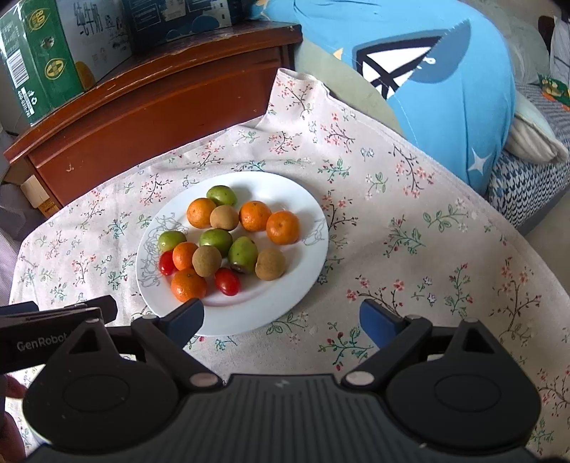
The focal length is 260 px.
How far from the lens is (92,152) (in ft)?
1.049

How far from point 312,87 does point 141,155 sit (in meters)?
0.281

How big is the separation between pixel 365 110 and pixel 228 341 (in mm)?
272

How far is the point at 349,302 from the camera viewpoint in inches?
8.90

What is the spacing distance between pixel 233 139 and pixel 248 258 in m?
0.236

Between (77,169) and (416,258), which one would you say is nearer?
(416,258)

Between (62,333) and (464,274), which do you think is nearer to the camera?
(62,333)

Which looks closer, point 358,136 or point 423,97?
point 423,97

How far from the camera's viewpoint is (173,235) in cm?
26.4

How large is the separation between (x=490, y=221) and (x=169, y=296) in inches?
11.88

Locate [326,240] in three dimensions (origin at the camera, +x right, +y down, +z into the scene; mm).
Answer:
(43, 1, 249)

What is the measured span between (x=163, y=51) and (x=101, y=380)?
0.435 metres

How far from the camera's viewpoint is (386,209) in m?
0.269

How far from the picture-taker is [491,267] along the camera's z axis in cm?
18.6

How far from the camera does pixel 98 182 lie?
14.23 inches

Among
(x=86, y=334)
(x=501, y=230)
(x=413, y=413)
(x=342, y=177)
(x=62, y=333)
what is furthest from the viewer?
(x=342, y=177)

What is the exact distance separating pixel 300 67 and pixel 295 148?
0.137m

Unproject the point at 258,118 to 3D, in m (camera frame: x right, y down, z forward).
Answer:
(-0.038, -0.198, 0.404)

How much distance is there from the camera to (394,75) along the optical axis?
0.627 feet

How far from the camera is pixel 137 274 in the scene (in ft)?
0.818

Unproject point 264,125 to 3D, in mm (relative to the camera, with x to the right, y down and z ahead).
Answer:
(-28, -188, 407)

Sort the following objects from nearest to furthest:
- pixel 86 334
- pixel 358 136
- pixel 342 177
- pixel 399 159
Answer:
1. pixel 86 334
2. pixel 399 159
3. pixel 358 136
4. pixel 342 177

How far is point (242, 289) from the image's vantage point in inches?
9.43
